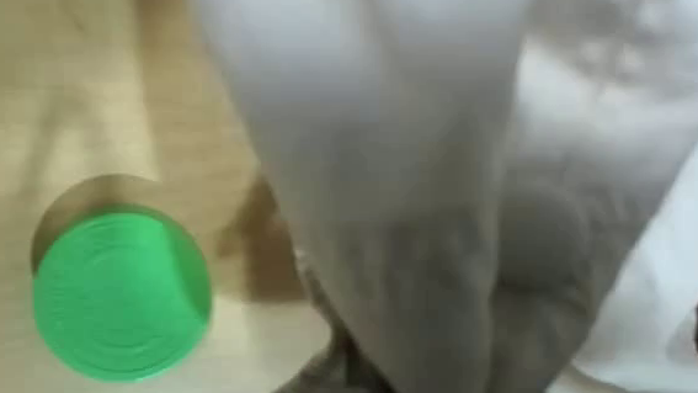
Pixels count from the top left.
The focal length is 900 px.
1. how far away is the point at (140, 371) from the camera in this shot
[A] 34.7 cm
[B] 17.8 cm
A
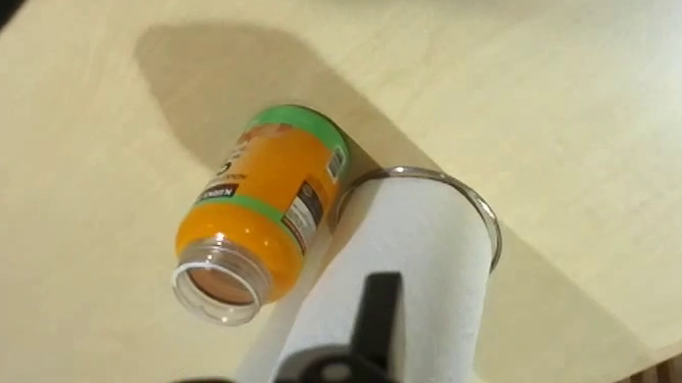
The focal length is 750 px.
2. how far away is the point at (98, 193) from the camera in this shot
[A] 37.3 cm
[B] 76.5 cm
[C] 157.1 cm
B
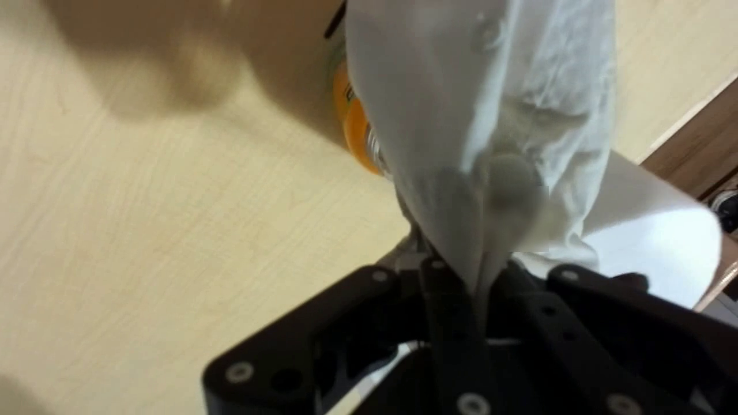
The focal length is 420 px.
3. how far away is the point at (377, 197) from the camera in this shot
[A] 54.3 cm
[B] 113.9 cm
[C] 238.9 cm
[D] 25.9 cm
A
